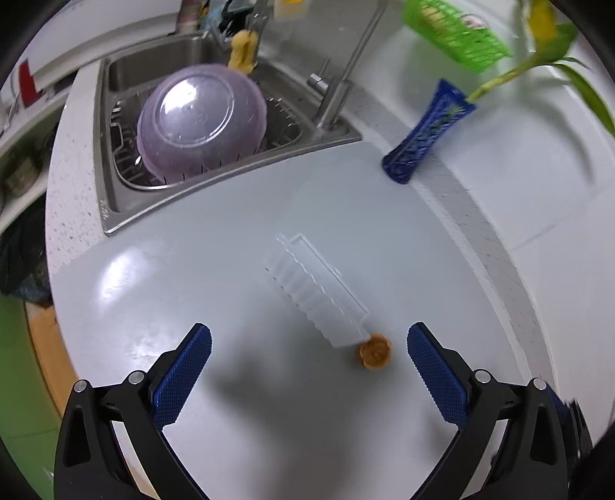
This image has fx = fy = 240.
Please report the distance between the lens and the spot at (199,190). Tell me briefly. 22.9 centimeters from the camera.
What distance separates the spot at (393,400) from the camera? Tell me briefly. About 20.2 centimeters from the camera.
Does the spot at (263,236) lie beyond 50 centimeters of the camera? no
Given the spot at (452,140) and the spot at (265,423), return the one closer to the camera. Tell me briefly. the spot at (265,423)
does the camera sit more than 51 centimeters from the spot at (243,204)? no
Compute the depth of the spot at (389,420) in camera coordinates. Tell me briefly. Estimated at 19.1 centimeters.
